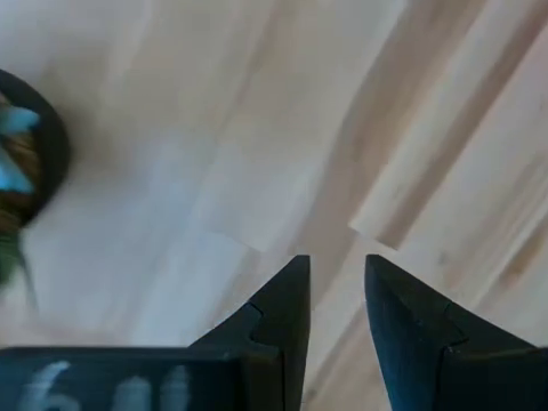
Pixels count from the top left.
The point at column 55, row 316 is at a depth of 29.8 cm.
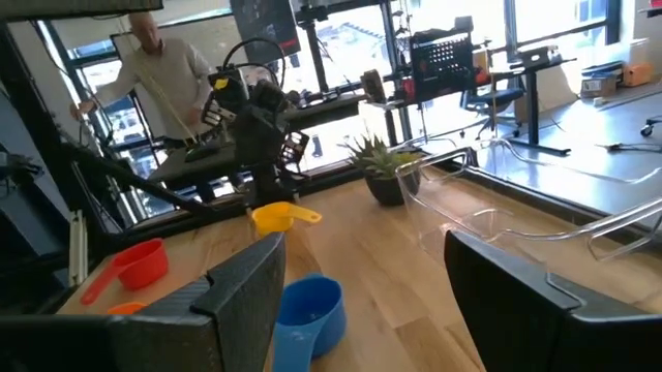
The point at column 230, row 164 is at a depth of 109.4 cm.
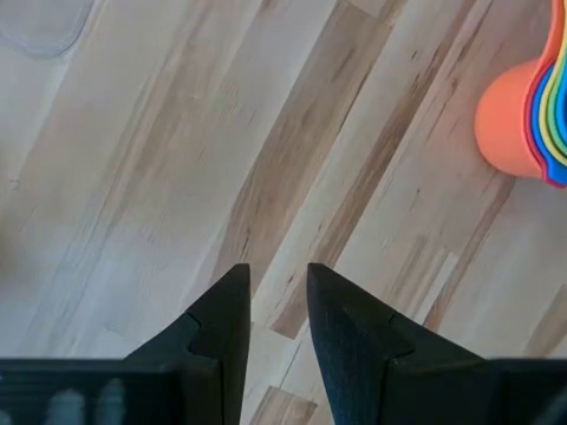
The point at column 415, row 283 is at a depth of 30.5 cm.
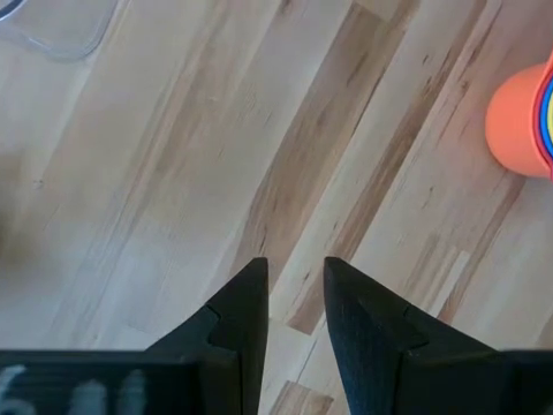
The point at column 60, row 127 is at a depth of 24.4 cm.
